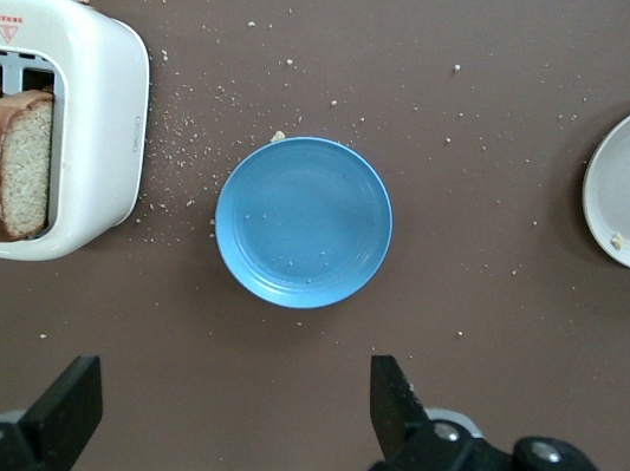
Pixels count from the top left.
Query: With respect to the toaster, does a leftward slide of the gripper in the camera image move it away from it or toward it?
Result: toward it
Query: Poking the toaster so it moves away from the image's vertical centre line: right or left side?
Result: right
